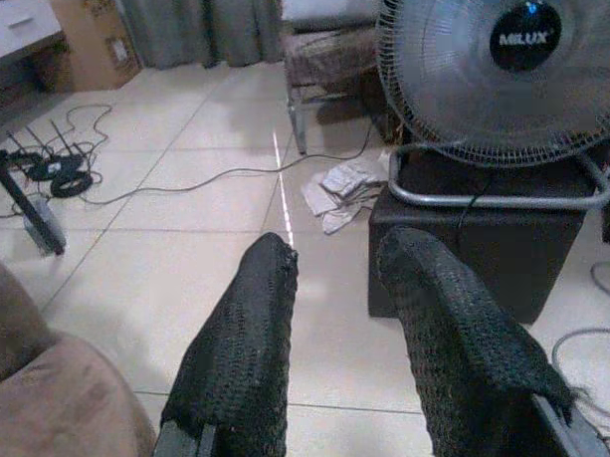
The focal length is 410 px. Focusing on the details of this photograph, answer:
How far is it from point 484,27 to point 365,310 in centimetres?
63.9

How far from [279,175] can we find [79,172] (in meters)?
0.760

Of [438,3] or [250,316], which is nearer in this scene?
[250,316]

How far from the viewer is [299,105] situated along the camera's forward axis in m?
1.418

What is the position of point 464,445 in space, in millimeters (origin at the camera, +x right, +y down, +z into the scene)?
(26, 35, 64)

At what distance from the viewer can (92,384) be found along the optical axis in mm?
538

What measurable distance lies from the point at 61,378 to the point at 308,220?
0.792 m

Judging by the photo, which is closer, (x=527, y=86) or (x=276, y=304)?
(x=276, y=304)

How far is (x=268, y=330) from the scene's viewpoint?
0.218ft

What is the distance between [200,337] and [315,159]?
55.11 inches

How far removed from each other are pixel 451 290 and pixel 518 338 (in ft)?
0.042

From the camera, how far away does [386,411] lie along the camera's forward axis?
808 millimetres

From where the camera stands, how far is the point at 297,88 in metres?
1.314

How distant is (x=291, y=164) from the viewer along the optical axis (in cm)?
143.7

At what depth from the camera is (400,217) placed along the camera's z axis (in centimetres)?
75.3

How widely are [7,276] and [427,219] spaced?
2.125 ft

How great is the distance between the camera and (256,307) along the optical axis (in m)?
0.070

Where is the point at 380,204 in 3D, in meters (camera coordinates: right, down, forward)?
(0.149, -0.047, 0.786)

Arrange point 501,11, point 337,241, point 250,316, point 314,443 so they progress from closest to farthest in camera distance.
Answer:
point 250,316
point 501,11
point 314,443
point 337,241

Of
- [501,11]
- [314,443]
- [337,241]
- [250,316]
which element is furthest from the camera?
[337,241]

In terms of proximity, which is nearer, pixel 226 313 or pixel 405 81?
pixel 226 313

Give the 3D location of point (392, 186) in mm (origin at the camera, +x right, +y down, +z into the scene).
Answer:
(172, -82, 785)

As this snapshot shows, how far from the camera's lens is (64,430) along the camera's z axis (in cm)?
48.5
